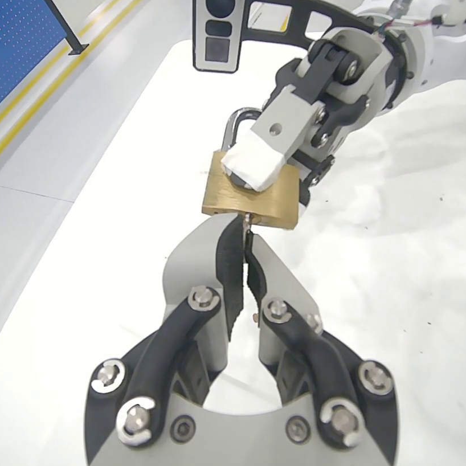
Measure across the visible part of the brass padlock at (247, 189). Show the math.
Actual size ≈ 4.4 cm
Opposite edges: (207, 181), (298, 199)
Size in the image = sqrt((298 - 207)^2 + (199 - 181)^2) = 93 px
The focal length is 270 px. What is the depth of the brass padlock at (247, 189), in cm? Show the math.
Depth = focal length * actual size / size in the image = 270 * 4.4 / 93 = 12.8 cm
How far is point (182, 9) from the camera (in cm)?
207.5
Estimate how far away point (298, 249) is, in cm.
33.8
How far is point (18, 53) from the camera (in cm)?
166.6
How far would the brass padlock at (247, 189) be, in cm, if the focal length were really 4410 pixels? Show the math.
Depth = focal length * actual size / size in the image = 4410 * 4.4 / 93 = 208.6 cm
